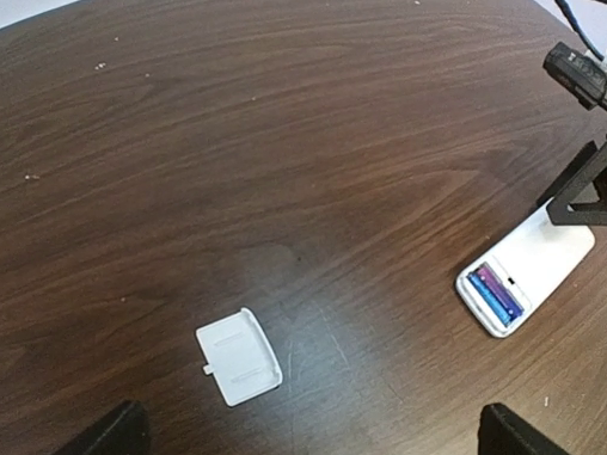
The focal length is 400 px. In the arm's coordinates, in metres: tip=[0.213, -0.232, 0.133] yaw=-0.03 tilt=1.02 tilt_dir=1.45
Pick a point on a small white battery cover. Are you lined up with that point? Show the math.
Small white battery cover: at (244, 366)
Going straight down, the gripper lands at: (280, 445)
Offset right in the image ~ -0.022 m
Offset up in the image ~ 0.044 m
Image right, in the arm's axes = (cos(yaw), sin(yaw)) = (cos(-0.03), sin(-0.03)) = (1.000, -0.030)
Image up, in the arm's axes = (-sin(yaw), cos(yaw)) = (0.030, 1.000)
Move = offset right * image right + offset up * image up = -0.022 * (1.000, -0.030) + 0.044 * (0.030, 1.000) = (-0.021, 0.045) m
Goal = tip + move = (0.213, -0.232) + (-0.021, 0.045) = (0.192, -0.187) m
Length of the move = sqrt((-0.021)**2 + 0.045**2) = 0.050 m
Lined up (within 0.02 m)? 0.050 >= 0.02, so no
